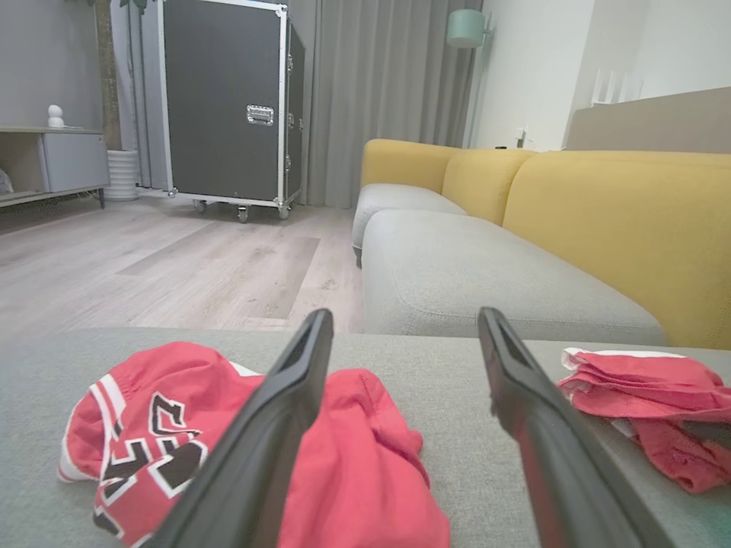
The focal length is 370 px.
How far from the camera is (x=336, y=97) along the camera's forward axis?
3.37 metres

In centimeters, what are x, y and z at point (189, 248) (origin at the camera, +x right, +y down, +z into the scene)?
(-86.8, -12.5, 194.7)

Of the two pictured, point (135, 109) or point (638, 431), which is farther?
point (135, 109)

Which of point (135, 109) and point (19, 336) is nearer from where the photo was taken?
point (19, 336)

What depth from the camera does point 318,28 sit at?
3.22 metres

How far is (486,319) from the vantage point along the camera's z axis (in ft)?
0.31

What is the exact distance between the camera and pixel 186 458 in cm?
17.3

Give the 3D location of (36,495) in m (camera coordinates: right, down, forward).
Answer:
(-0.189, 0.127, 0.216)

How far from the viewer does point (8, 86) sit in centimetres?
216.3

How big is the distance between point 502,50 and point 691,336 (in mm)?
2663

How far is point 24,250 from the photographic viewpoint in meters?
1.71

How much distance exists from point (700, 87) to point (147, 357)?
1.88 meters

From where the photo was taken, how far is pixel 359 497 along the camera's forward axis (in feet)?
0.59

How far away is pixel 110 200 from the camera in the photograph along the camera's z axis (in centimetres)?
282.2

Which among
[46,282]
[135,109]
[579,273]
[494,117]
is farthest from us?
[135,109]

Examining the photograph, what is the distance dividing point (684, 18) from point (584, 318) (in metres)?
1.58

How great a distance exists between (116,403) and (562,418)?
0.973 ft

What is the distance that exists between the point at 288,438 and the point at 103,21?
11.425ft

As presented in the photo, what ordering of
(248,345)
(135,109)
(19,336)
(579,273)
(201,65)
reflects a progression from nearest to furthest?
(248,345) < (579,273) < (19,336) < (201,65) < (135,109)

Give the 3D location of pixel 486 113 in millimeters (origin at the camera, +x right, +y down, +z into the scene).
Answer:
(950, -1267, 2885)

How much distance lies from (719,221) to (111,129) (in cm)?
338.1

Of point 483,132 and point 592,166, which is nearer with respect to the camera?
point 592,166

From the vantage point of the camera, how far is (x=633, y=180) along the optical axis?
0.87 m
